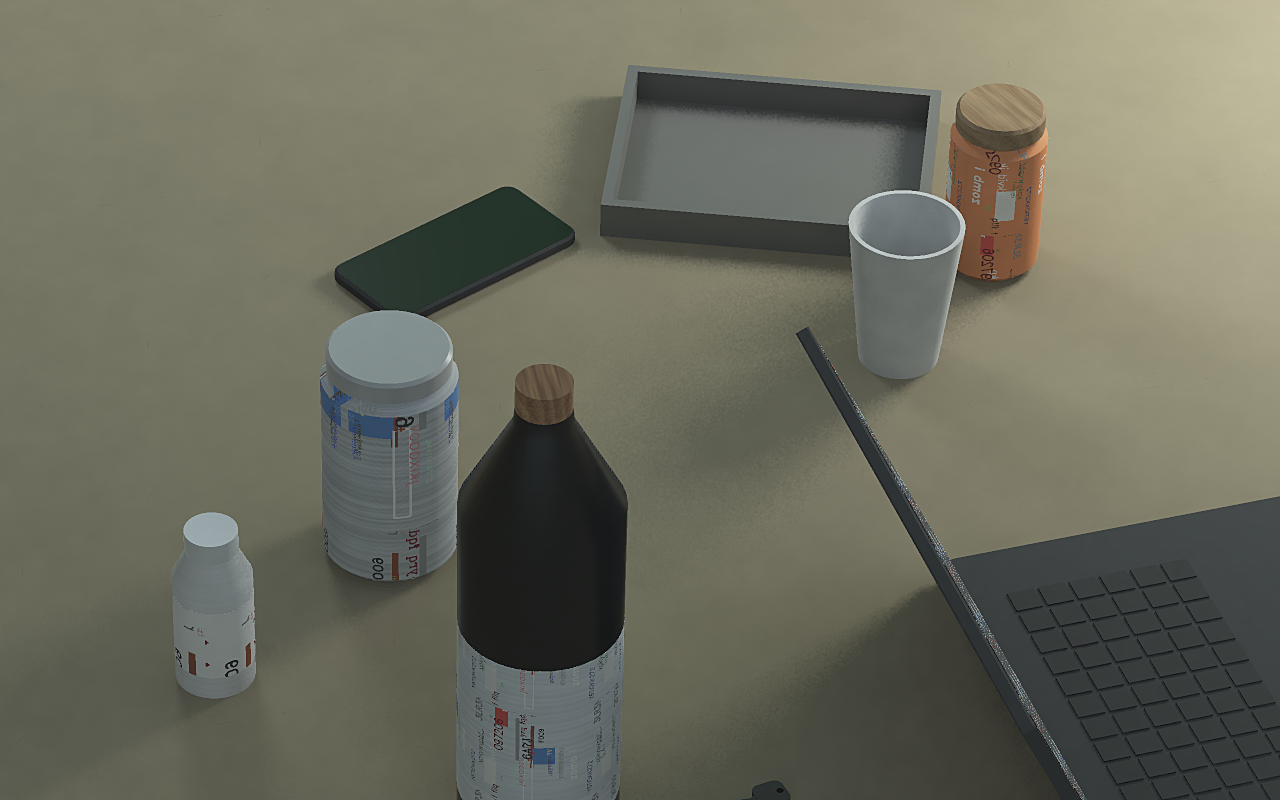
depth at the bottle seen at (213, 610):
9.2 feet.
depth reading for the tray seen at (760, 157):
10.7 feet.
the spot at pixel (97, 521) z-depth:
9.8 feet.
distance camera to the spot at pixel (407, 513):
9.5 feet.
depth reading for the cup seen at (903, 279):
10.0 feet.
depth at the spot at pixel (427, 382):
9.4 feet.
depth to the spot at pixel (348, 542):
9.6 feet.
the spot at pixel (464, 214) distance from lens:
10.5 feet.
